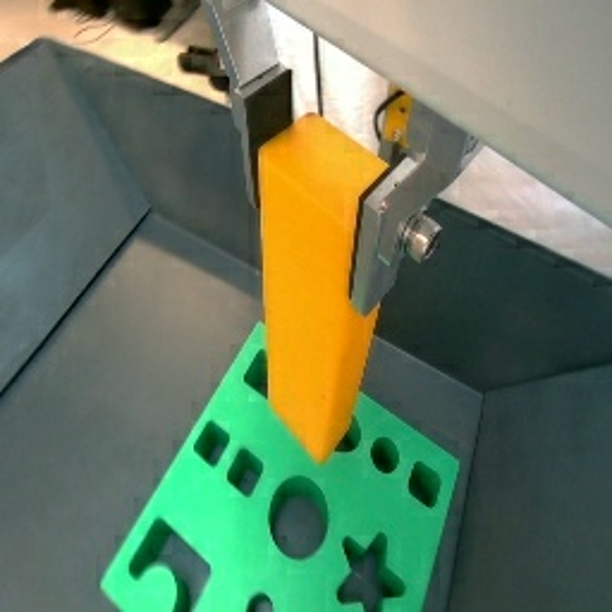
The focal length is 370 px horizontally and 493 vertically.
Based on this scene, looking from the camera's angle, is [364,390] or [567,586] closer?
[567,586]

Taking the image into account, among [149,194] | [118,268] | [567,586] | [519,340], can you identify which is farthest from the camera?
[149,194]

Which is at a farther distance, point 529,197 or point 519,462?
point 529,197

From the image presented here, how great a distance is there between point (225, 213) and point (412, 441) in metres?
0.306

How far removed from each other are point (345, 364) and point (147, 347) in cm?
34.6

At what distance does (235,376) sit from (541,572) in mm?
295

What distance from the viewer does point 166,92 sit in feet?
1.449

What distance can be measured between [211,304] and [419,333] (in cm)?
26.1

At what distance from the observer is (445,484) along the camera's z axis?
1.113ft

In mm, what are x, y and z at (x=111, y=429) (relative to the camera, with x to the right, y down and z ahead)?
(-207, 102, 409)

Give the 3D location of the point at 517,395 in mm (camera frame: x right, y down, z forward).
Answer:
(236, 73, 399)

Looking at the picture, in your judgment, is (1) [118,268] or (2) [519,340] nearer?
(2) [519,340]

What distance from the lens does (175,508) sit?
32.7cm

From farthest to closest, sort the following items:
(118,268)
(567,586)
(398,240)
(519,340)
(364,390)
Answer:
(118,268) > (364,390) > (519,340) > (567,586) > (398,240)

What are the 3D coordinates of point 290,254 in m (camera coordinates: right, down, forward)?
(-0.004, -0.016, 0.153)

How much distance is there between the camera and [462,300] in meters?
0.395

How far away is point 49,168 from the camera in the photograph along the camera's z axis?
47.9cm

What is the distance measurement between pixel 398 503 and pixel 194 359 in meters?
0.258

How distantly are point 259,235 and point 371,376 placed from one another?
0.192 m

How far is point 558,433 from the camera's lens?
13.70 inches

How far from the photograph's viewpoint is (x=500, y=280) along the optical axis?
0.365 metres

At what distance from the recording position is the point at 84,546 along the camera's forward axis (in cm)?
35.7

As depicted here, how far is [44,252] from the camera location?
466 mm
